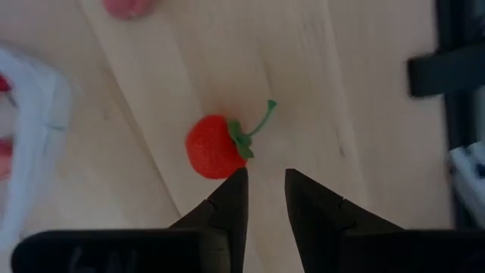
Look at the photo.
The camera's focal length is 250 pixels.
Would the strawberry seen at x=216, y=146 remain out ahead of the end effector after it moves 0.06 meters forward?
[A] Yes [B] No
B
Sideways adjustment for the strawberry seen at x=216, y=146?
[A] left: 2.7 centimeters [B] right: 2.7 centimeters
A
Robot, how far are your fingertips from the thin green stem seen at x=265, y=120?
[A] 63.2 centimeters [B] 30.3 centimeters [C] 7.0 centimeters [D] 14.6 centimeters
C
